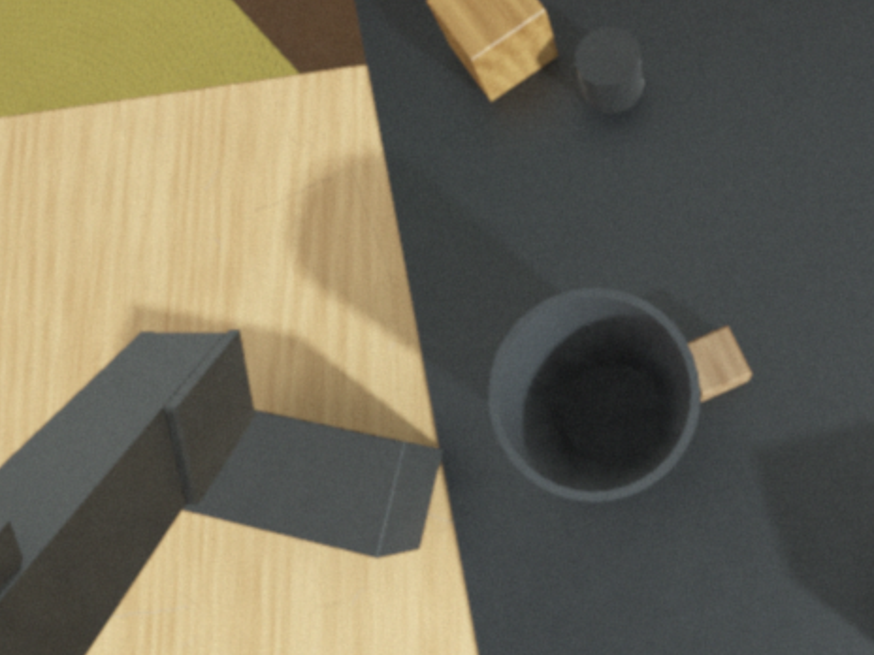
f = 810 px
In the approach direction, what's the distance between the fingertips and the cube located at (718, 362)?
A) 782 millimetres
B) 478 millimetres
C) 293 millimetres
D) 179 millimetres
D) 179 millimetres
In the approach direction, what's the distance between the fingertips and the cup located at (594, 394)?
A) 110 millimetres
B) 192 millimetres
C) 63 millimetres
B) 192 millimetres
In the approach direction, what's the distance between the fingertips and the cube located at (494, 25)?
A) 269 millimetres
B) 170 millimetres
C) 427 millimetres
A) 269 millimetres
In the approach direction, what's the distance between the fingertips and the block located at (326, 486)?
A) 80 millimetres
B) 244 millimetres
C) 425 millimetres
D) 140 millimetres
D) 140 millimetres
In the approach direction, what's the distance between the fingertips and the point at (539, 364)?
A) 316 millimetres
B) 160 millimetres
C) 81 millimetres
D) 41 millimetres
B) 160 millimetres
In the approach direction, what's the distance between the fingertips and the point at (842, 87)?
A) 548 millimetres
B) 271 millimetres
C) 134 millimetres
B) 271 millimetres
